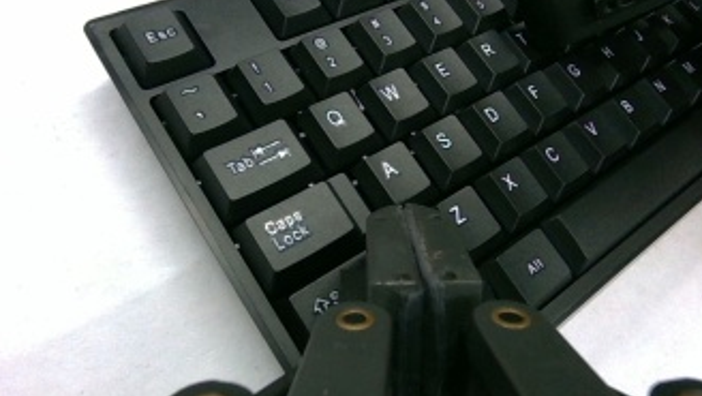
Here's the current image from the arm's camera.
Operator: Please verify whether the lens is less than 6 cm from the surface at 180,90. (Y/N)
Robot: N
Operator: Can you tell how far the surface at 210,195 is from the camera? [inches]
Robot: 4.3 in
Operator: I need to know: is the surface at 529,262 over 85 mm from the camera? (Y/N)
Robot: Y
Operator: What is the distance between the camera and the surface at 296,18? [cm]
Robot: 13.0 cm
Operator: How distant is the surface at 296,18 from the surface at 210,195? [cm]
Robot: 5.6 cm
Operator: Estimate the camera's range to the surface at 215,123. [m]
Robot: 0.112 m
